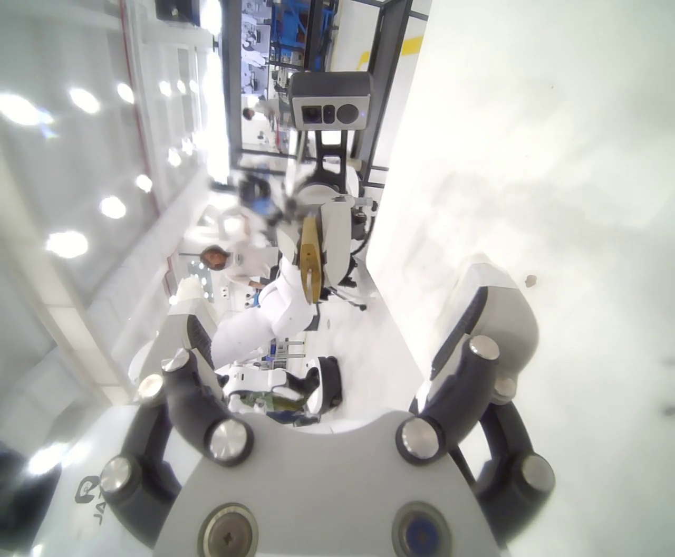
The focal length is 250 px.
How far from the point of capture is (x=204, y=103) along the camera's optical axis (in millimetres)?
4672

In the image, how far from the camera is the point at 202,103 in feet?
15.331

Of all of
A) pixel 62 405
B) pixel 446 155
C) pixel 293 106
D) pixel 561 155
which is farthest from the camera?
pixel 62 405

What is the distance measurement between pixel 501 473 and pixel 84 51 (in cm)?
533.1

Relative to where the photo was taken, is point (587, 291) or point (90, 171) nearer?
point (587, 291)

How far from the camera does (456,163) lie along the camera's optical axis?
0.371 meters

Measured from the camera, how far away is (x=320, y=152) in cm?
26.0

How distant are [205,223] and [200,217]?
0.160m

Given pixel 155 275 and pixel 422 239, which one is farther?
pixel 155 275

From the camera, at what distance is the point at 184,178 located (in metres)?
5.220

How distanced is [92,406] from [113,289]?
5.934ft

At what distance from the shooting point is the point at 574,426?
201 mm

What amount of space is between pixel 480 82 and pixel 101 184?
16.590ft

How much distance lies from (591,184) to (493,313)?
22.9 cm

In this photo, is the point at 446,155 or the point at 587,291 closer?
the point at 587,291

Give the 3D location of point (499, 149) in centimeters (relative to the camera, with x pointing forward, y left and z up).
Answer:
(29.6, -20.3, 14.4)

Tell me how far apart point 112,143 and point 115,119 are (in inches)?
14.21

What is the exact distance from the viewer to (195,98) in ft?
15.106

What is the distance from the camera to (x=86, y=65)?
304.0 cm

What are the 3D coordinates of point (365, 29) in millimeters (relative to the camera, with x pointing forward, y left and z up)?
(2610, -367, 2591)

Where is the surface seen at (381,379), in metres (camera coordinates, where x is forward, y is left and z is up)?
(2.218, -0.435, -0.983)

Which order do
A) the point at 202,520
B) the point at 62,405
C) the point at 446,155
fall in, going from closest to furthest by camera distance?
the point at 202,520 → the point at 446,155 → the point at 62,405

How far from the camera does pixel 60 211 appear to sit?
308.6cm
